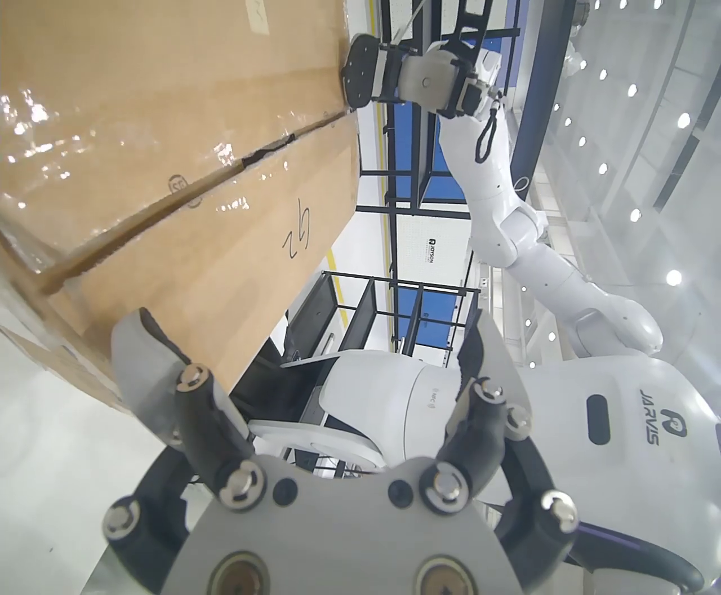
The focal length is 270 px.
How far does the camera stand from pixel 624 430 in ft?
0.971

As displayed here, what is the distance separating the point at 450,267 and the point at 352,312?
1.806 meters

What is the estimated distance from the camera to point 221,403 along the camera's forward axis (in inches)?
3.05

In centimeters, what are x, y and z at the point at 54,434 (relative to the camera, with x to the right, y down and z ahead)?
(-24.4, 11.1, 20.5)

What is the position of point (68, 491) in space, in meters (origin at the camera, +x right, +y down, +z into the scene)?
(-0.251, 0.172, 0.218)

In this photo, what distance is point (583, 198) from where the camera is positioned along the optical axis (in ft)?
13.366

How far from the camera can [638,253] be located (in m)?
3.284

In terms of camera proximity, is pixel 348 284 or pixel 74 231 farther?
pixel 348 284

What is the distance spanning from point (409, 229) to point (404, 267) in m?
0.605

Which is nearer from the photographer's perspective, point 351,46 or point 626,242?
point 351,46

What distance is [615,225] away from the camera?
3.602m

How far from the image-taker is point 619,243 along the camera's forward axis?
355.2 centimetres

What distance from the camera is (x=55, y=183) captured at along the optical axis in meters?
0.074

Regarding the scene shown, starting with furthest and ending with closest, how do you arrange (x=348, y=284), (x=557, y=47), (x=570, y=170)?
(x=570, y=170) > (x=348, y=284) > (x=557, y=47)

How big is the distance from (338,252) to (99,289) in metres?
2.203

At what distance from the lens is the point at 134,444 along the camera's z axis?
0.915 ft

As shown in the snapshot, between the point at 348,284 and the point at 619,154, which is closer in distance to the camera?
the point at 348,284

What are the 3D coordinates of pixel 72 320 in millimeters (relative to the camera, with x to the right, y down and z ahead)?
(-87, 6, 82)

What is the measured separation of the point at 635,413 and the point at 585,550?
0.182 meters

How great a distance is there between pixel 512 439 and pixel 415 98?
316 mm

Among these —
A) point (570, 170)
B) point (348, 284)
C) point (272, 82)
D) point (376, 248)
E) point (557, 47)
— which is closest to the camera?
point (272, 82)

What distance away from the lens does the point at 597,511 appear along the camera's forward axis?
278 millimetres

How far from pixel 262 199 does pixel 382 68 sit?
19.9 cm
